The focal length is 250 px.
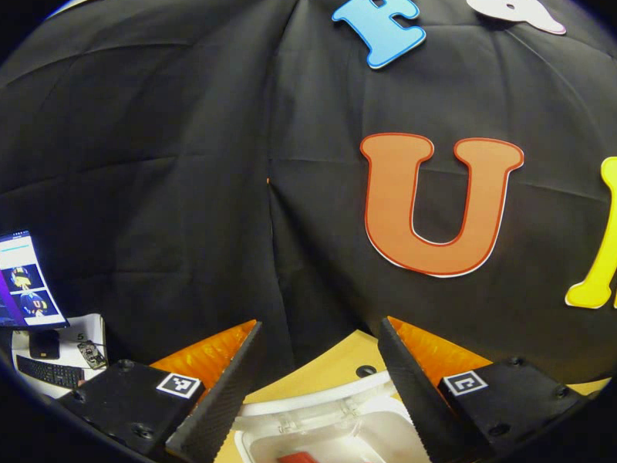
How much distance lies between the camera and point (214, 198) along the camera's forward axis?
58.9cm

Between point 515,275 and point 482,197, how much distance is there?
16.4 centimetres

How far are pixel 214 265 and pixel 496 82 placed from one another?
80.1 centimetres

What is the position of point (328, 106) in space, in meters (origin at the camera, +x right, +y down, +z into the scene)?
(0.043, -0.344, 0.525)

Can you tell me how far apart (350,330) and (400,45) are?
83.0cm

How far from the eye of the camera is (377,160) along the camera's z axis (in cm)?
46.3

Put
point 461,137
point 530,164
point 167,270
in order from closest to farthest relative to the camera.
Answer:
point 530,164, point 461,137, point 167,270

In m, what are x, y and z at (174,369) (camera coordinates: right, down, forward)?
(-0.062, 0.071, 0.083)

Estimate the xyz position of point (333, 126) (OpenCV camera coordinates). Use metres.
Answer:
(0.055, -0.276, 0.525)

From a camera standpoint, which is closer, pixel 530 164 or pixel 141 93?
pixel 530 164

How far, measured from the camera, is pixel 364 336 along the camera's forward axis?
69.1cm

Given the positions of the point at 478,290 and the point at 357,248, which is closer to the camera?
the point at 478,290

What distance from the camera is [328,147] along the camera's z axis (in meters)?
0.54

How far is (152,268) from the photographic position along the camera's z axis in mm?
552

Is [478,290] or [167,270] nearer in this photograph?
[478,290]

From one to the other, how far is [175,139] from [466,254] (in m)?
0.68

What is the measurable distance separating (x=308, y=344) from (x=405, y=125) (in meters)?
0.75

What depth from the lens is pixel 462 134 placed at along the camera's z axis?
1.099 ft

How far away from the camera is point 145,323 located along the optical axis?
56.9cm

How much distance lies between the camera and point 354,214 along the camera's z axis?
519mm

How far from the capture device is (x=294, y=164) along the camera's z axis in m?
0.61

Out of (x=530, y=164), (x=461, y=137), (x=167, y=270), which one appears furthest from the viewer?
(x=167, y=270)

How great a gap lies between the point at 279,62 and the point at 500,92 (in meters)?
0.60
